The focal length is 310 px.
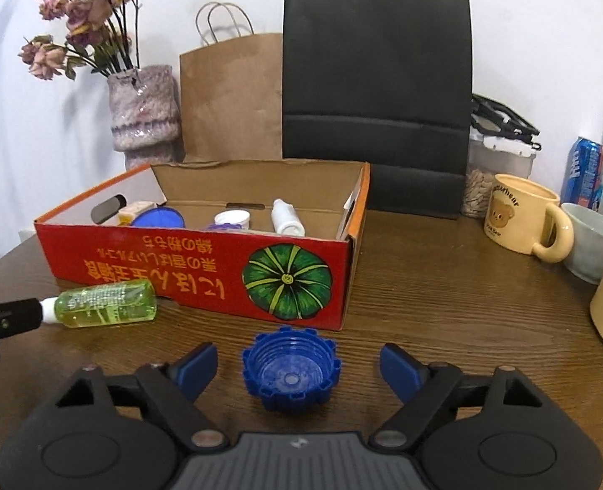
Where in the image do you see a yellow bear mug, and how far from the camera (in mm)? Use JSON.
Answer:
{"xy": [524, 216], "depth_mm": 294}

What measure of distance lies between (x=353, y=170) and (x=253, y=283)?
0.230m

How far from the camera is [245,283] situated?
8.04 inches

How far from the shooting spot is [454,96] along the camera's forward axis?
331 mm

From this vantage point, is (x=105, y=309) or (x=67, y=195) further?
(x=67, y=195)

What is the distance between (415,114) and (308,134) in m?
0.146

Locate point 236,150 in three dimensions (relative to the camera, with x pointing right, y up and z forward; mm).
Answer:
(-104, 153, 478)

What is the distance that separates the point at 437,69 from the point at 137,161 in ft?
1.642

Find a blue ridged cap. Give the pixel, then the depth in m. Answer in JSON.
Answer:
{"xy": [290, 368], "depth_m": 0.136}

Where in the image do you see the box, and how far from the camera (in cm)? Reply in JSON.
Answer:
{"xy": [199, 265], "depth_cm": 20.6}

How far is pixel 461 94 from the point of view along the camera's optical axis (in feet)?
1.072

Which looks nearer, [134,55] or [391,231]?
[391,231]

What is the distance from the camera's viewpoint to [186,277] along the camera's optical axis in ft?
0.708

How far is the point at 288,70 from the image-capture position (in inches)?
14.82

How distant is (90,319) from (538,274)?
0.434m

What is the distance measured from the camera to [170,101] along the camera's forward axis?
482 millimetres

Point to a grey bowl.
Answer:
(591, 239)

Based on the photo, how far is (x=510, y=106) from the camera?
0.402m

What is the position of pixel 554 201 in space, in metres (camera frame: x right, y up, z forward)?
(0.294, 0.059, 0.271)

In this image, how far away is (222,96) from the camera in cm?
45.6
